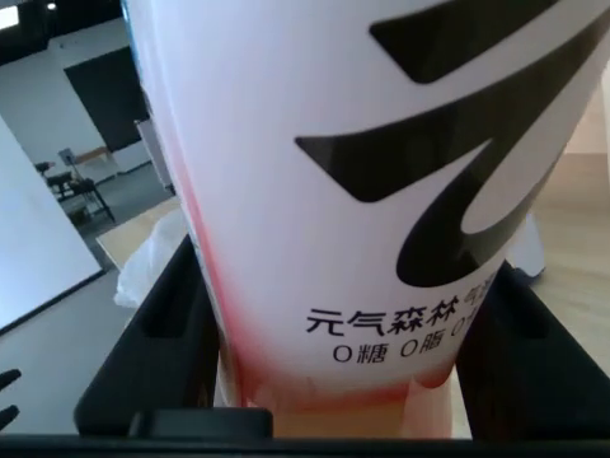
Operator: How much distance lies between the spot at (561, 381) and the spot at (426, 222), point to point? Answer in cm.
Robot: 4.0 cm
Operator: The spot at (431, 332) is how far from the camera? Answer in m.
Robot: It's 0.075 m away.
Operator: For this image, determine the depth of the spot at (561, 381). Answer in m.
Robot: About 0.071 m.
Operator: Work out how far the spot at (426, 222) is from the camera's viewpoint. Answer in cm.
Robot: Roughly 5.7 cm.
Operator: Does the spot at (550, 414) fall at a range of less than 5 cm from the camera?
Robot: No.
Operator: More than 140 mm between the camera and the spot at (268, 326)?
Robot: No.
